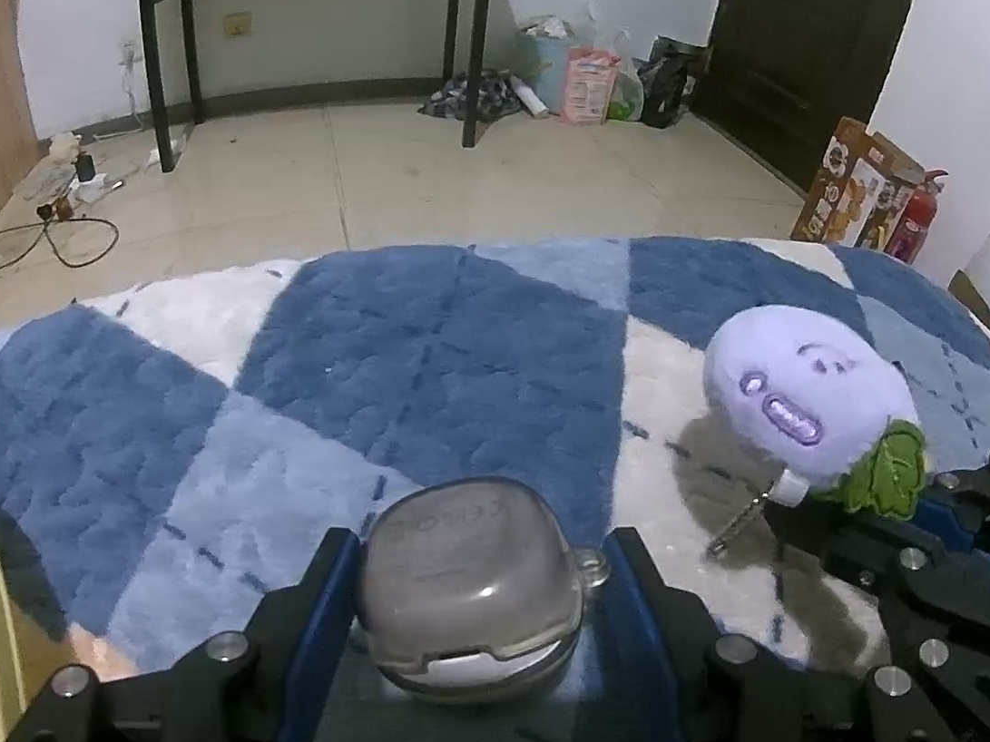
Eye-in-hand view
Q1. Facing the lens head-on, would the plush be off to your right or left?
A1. left

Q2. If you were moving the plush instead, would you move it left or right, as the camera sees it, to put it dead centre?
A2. left

